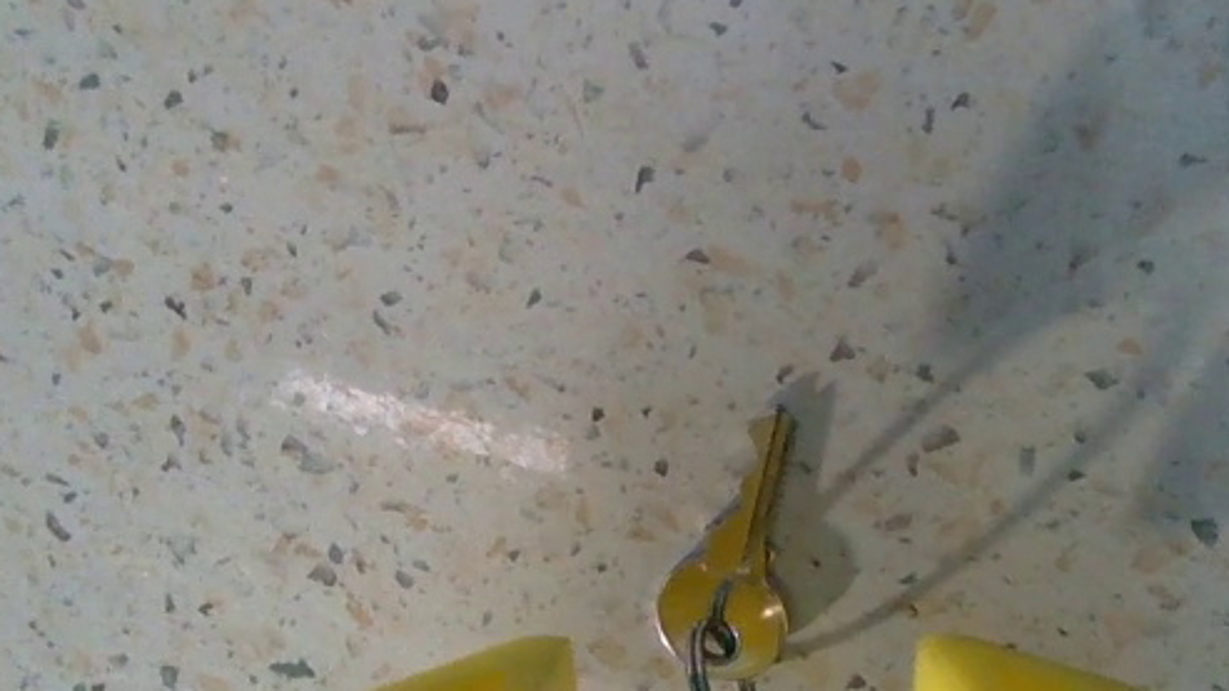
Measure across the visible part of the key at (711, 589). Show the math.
Real size ≈ 1.3 cm
Opposite edges: (662, 589), (781, 591)
Size in pixels = sqrt((781 - 662)^2 + (591 - 589)^2) = 119 px
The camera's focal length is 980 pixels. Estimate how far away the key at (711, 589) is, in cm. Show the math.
Distance from the camera = focal length * real size / size in pixels = 980 * 1.3 / 119 = 10.7 cm
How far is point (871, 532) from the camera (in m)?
0.098
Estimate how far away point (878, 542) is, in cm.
9.8
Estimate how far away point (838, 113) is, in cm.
8.8
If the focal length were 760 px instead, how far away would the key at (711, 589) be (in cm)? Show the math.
Distance from the camera = focal length * real size / size in pixels = 760 * 1.3 / 119 = 8.3 cm
